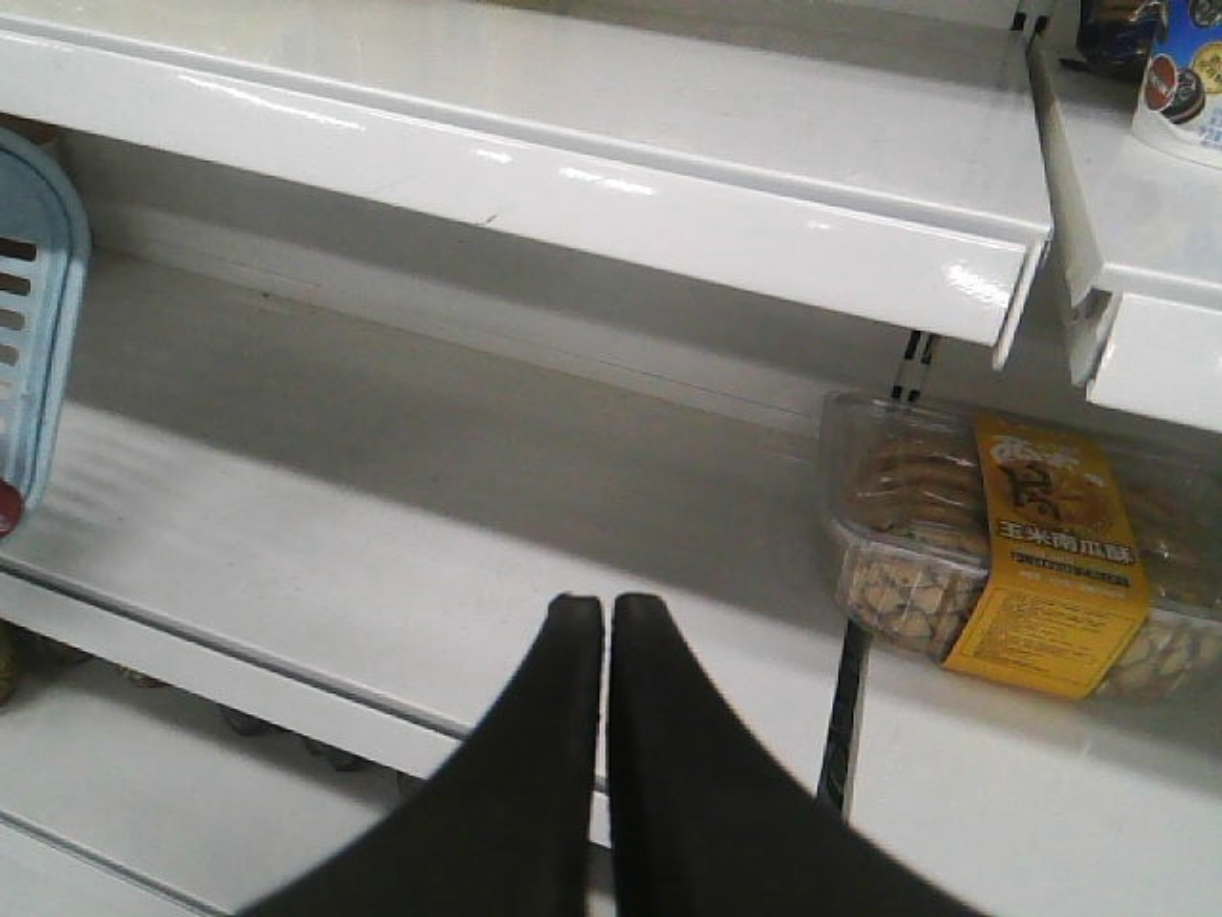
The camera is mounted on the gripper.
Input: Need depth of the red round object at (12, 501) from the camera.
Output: 496 mm
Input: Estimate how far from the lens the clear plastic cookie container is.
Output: 501 mm
